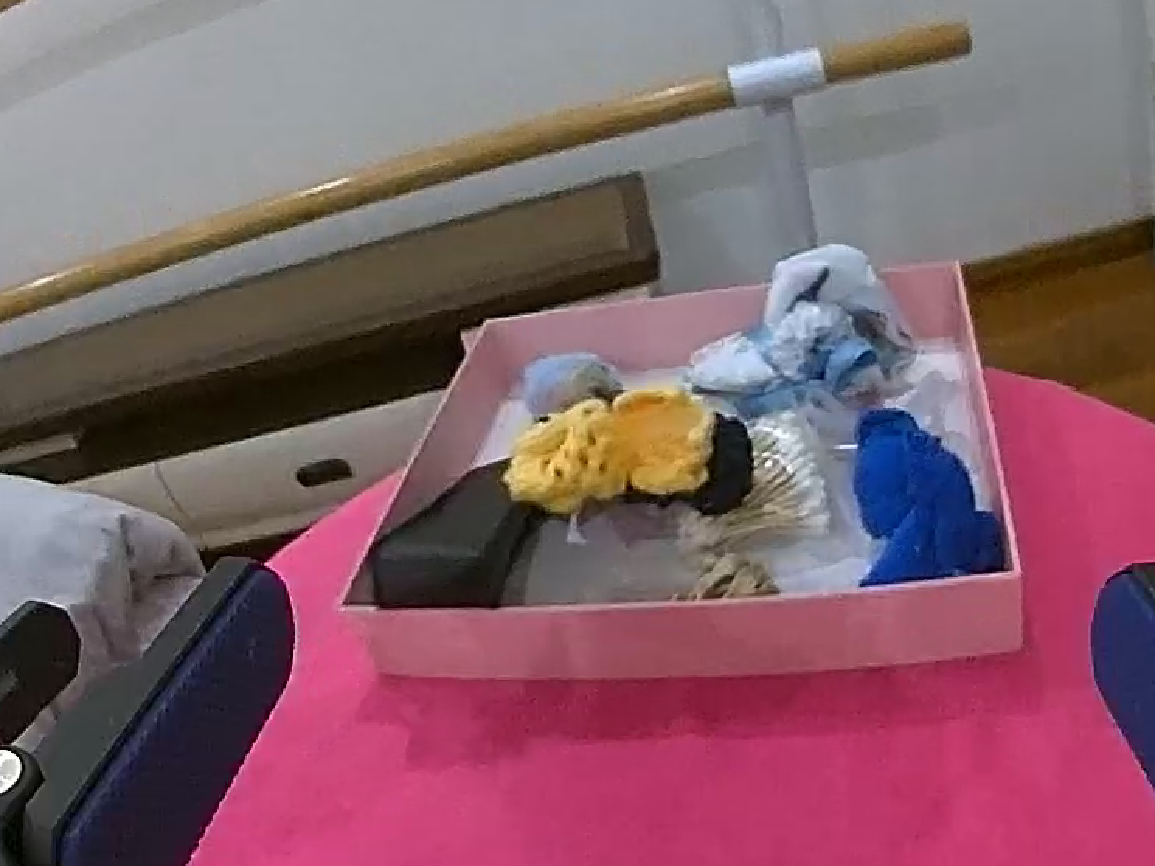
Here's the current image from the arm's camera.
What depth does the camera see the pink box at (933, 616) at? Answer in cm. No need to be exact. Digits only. 33
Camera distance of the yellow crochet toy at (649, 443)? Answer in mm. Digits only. 405
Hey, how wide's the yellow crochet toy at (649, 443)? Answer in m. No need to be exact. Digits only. 0.04
